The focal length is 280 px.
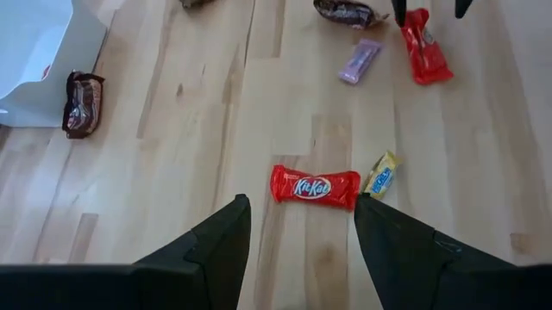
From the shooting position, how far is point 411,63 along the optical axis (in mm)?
304

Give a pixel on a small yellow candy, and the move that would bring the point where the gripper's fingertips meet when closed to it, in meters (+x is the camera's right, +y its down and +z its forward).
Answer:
(382, 175), offset (0.089, -0.002, 0.156)

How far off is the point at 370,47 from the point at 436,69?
75mm

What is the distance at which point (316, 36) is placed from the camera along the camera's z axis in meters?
0.345

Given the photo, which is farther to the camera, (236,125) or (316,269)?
(236,125)

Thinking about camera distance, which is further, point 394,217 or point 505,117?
point 505,117

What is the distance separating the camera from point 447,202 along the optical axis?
25.6 cm

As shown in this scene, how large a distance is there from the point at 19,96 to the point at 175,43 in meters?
0.188

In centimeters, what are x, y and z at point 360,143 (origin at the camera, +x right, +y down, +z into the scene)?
(8.6, -1.5, 29.0)

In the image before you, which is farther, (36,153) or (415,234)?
(36,153)

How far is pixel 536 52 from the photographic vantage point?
286 millimetres

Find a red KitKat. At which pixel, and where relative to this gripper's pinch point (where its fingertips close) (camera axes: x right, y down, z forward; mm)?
(315, 187), offset (25, 9, 157)

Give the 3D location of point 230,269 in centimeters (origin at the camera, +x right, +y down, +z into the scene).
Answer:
(-1.3, 3.1, 7.8)

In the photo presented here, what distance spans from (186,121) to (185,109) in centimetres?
1.8

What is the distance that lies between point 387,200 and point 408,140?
0.215 feet

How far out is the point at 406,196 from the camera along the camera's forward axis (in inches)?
10.42

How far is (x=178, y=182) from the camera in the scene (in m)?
0.315

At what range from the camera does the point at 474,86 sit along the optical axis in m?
0.287

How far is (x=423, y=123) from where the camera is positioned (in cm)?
28.5
